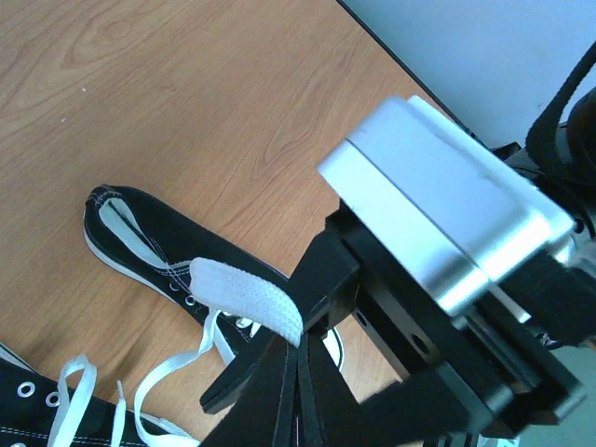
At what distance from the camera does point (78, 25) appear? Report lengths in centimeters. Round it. It's 34 centimeters away.
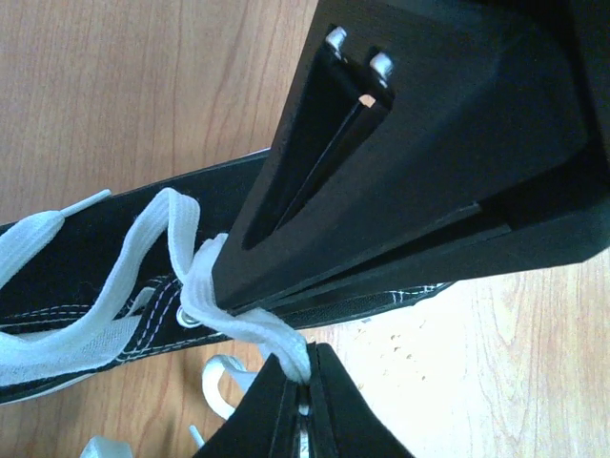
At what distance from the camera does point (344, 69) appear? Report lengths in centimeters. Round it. It's 8 centimeters away.
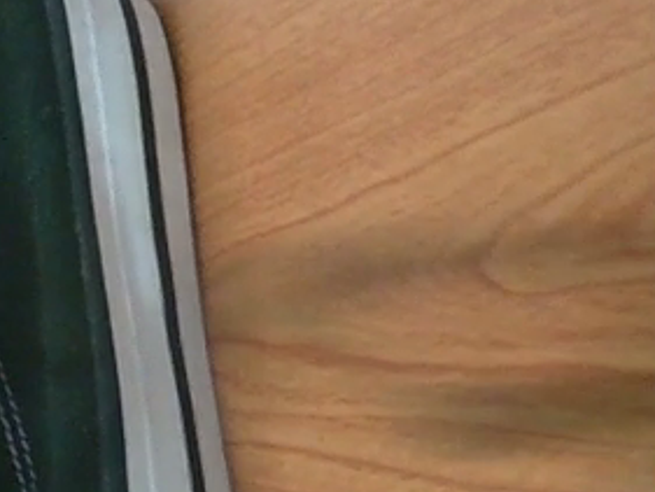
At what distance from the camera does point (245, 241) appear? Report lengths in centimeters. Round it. It's 19 centimeters away.
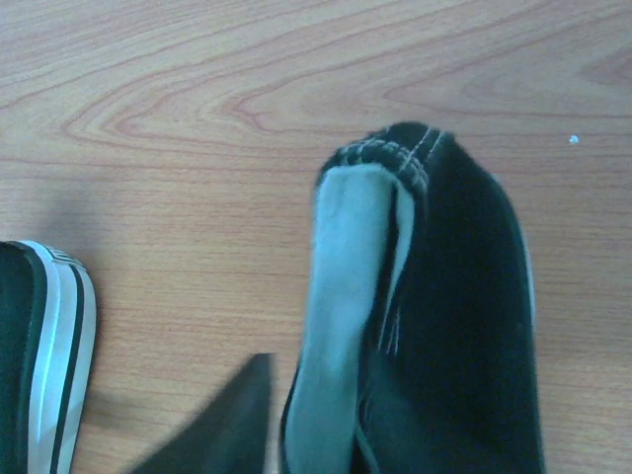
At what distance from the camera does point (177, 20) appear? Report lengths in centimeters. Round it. It's 19 centimeters away.
